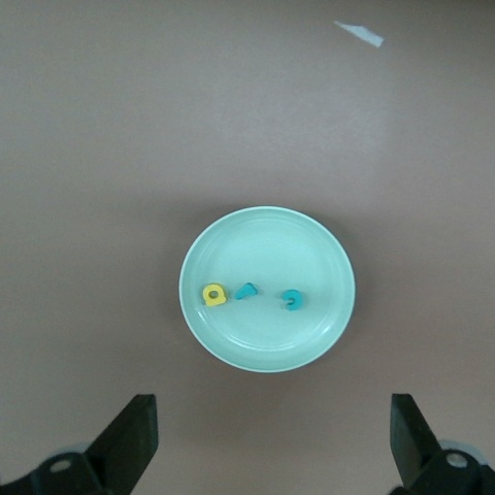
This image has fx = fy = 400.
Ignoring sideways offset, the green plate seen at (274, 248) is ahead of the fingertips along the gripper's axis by 11.9 in.
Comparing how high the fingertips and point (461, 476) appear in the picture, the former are higher.
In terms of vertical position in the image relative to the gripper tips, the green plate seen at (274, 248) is further up.
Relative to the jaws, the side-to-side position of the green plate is 0.8 in to the left.
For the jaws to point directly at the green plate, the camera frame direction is up.
